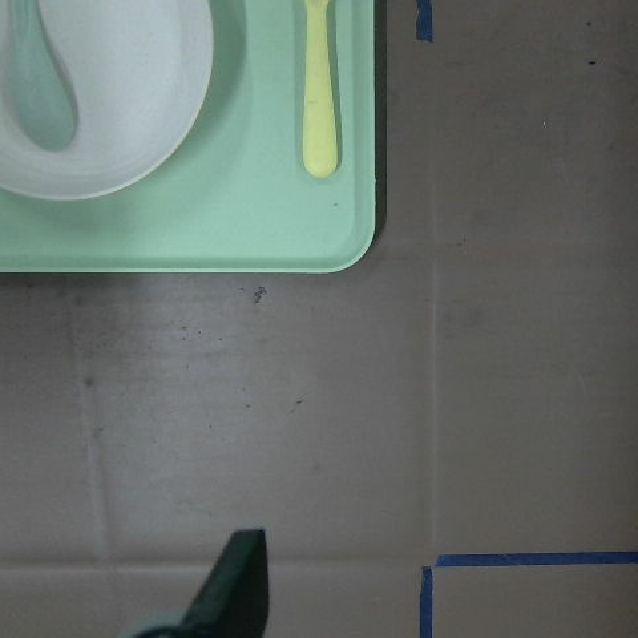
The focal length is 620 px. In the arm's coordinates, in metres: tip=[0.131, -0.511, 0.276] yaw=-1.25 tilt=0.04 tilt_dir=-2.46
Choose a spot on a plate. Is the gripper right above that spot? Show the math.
Plate: pixel (134, 59)
Where the gripper would land: (419, 347)
Error right in the image ≈ -0.178 m
Error up in the image ≈ 0.195 m
Image right, in the arm's axes = (cos(yaw), sin(yaw)) = (cos(-1.25), sin(-1.25)) = (0.315, -0.949)
Image up, in the arm's axes = (-sin(yaw), cos(yaw)) = (0.949, 0.315)
Move = error right * image right + error up * image up = -0.178 * (0.315, -0.949) + 0.195 * (0.949, 0.315) = (0.129, 0.230) m
New position = tip + move = (0.131, -0.511) + (0.129, 0.230) = (0.260, -0.281) m
Distance to move = sqrt(0.129^2 + 0.230^2) = 0.264 m
Lined up (within 0.02 m)? 0.264 >= 0.02, so no
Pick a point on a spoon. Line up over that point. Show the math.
Spoon: pixel (44, 105)
Where the gripper would land: (419, 347)
Error right in the image ≈ -0.238 m
Error up in the image ≈ 0.168 m
Image right, in the arm's axes = (cos(yaw), sin(yaw)) = (cos(-1.25), sin(-1.25)) = (0.315, -0.949)
Image up, in the arm's axes = (-sin(yaw), cos(yaw)) = (0.949, 0.315)
Move = error right * image right + error up * image up = -0.238 * (0.315, -0.949) + 0.168 * (0.949, 0.315) = (0.084, 0.279) m
New position = tip + move = (0.131, -0.511) + (0.084, 0.279) = (0.215, -0.232) m
Distance to move = sqrt(0.084^2 + 0.279^2) = 0.291 m
Lined up before moving (within 0.02 m)? 0.291 >= 0.02, so no
